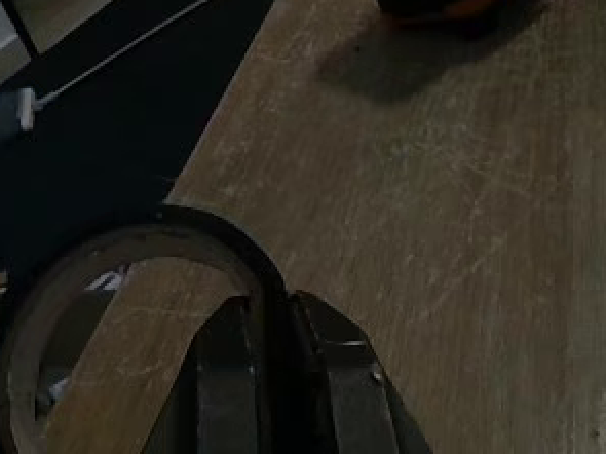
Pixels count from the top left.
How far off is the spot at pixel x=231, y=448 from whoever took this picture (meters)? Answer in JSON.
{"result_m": 0.074}
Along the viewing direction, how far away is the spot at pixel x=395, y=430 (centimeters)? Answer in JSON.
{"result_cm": 7.9}
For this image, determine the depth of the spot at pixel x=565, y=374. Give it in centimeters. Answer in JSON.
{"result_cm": 20.6}
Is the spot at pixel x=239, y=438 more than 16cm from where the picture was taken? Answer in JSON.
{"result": false}
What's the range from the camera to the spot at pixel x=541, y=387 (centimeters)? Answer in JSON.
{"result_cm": 20.5}
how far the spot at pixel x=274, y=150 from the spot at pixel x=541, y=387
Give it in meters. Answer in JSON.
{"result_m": 0.143}
